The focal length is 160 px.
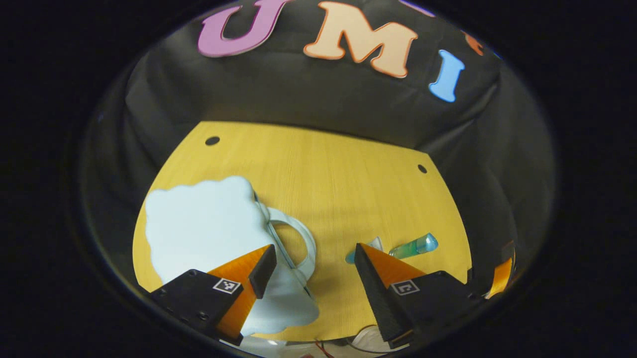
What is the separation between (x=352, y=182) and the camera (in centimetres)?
41.8

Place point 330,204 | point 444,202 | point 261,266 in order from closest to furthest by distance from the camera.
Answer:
point 261,266 → point 330,204 → point 444,202

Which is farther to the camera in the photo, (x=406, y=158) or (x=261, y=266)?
(x=406, y=158)

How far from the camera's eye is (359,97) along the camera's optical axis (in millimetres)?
455

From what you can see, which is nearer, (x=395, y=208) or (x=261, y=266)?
(x=261, y=266)

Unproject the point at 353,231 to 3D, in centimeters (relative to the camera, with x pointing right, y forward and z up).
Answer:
(7.4, 32.1, -12.3)

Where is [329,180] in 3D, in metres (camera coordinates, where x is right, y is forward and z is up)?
(0.027, 0.402, 0.003)

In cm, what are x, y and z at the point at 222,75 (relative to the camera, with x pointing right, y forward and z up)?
(-32.5, 34.2, 40.7)

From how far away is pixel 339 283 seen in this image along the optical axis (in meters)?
0.239

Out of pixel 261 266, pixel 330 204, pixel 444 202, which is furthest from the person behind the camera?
pixel 444 202

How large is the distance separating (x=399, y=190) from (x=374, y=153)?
18.5 centimetres

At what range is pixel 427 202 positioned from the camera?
0.447 metres

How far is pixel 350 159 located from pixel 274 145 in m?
0.236

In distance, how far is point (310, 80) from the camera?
0.400m

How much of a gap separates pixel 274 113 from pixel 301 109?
0.100 metres

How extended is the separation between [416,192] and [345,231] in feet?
1.048

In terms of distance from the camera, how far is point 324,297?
0.213 m

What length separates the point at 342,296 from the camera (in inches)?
8.66

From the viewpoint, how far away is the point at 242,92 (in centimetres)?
41.8

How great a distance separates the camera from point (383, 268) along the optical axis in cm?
9.2

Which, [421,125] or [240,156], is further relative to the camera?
[421,125]

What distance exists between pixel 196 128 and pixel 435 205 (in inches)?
36.84

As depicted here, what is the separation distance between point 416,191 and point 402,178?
7.3cm
